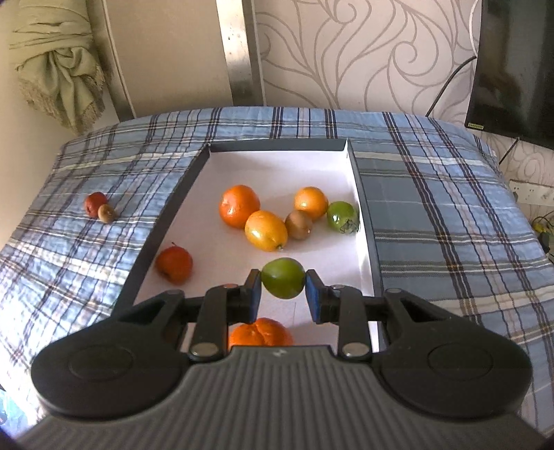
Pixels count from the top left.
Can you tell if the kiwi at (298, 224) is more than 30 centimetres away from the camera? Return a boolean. False
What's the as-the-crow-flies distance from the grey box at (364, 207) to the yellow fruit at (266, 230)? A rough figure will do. About 8 centimetres, straight-line.
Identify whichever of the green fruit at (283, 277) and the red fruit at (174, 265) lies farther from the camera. The red fruit is deeper.
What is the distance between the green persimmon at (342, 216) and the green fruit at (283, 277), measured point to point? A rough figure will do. 10 centimetres
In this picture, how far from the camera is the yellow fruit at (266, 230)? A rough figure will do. Somewhere near 20 centimetres.
